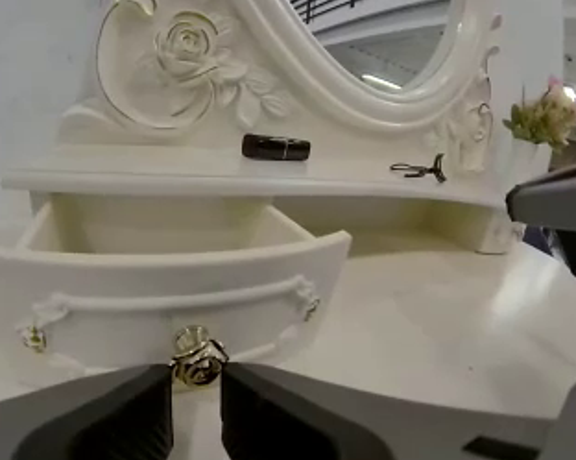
Need the farther of the point at (403, 230) and the point at (15, 196) from the camera.
Options: the point at (15, 196) | the point at (403, 230)
the point at (403, 230)

Taking the point at (181, 294) as the reference, how far behind it is the point at (296, 41) in depth?
Options: 4.1 cm | 8.1 cm | 16.0 cm | 31.3 cm
16.0 cm

Identify whichever of the point at (410, 388) and the point at (204, 121) lies farther from the camera.
Options: the point at (204, 121) | the point at (410, 388)
the point at (204, 121)

camera to the point at (288, 174) distance pls
Options: 20.2 cm | 9.5 cm
20.2 cm

